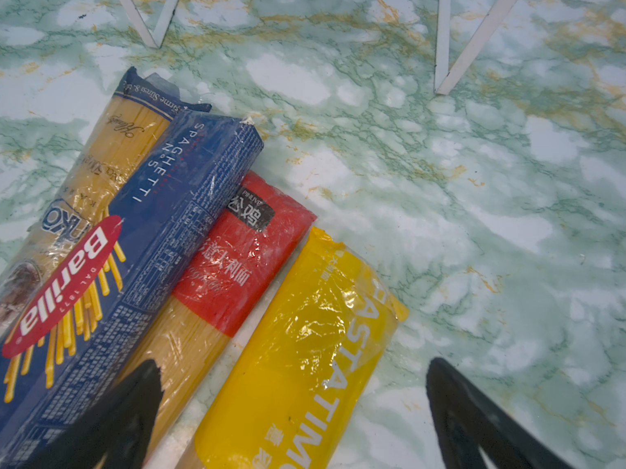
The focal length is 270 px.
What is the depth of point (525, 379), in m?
0.195
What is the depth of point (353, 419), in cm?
19.0
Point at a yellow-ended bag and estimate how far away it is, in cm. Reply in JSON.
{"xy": [302, 360], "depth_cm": 17.1}
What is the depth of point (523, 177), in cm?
23.5
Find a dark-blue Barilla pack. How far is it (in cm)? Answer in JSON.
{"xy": [133, 276], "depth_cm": 15.2}
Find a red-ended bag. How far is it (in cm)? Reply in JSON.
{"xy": [242, 250], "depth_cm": 19.2}
